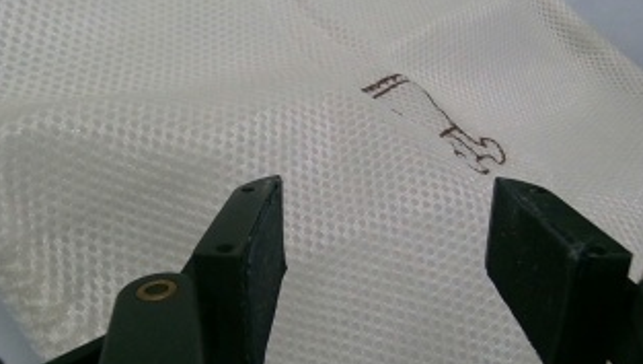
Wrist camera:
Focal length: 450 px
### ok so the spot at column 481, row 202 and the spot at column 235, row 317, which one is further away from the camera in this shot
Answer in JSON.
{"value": "spot at column 481, row 202"}

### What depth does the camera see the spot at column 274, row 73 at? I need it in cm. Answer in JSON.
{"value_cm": 22.9}

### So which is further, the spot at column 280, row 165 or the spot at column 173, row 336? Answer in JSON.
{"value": "spot at column 280, row 165"}

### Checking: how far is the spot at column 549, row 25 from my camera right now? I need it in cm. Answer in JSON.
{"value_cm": 32.3}

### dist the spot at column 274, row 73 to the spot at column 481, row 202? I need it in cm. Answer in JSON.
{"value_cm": 11.9}

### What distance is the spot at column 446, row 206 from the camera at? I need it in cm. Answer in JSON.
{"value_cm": 19.2}

